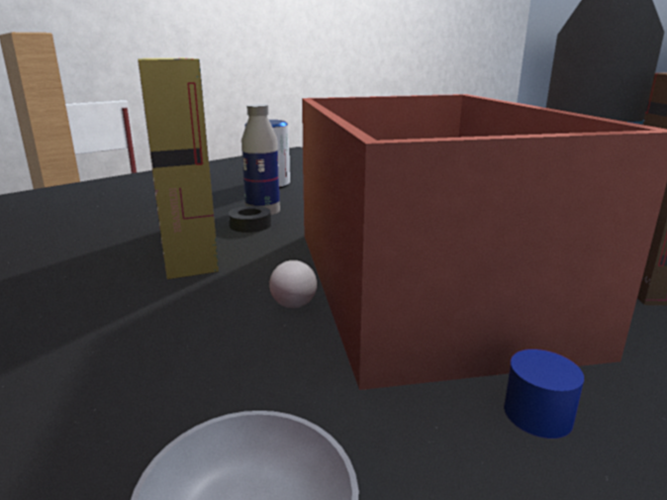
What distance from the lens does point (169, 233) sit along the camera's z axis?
47.0cm

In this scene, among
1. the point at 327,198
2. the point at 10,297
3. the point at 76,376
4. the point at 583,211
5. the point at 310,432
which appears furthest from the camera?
the point at 10,297

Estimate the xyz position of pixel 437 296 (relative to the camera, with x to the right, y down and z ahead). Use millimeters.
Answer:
(68, 30, 315)

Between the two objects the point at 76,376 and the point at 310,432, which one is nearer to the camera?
the point at 310,432

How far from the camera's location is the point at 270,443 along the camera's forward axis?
0.273m

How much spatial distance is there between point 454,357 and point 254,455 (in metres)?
0.151

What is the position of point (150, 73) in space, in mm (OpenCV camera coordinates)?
(-163, -157, 411)

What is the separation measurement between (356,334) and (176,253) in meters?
0.239

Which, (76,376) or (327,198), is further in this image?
(327,198)

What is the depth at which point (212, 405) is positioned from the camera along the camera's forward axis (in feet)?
1.038

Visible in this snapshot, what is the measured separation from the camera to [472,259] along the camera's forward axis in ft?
1.015

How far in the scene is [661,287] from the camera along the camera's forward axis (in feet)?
1.439

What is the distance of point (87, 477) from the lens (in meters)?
0.262

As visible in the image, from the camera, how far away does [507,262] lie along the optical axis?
0.315 m

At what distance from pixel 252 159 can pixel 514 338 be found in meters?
0.429

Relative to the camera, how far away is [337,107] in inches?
21.36

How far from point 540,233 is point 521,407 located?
109mm

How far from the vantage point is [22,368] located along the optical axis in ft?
1.145

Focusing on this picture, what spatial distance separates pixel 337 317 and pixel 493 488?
17.4 centimetres

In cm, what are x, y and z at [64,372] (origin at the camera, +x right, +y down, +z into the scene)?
(-19.8, 9.0, 34.6)

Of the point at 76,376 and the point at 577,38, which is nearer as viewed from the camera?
the point at 76,376

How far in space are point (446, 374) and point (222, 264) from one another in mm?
280

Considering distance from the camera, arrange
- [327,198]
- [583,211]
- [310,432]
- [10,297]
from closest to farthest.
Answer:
[310,432] → [583,211] → [327,198] → [10,297]
